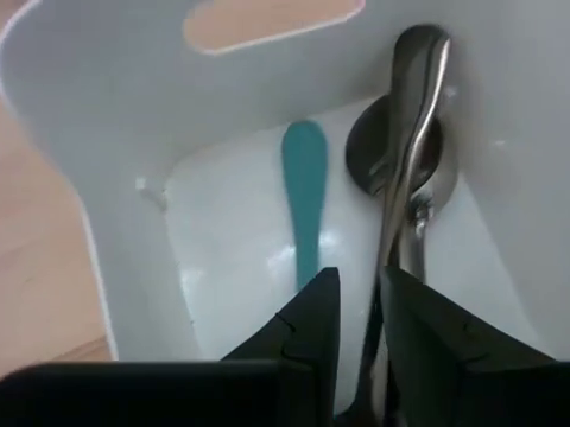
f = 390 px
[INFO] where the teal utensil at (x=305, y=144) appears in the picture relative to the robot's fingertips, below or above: above
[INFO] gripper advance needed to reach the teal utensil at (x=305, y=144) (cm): 6.9
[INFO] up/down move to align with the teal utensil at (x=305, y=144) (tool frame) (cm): up 2.9
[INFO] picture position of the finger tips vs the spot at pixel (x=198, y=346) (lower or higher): higher
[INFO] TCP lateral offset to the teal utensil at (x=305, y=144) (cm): left 2.1
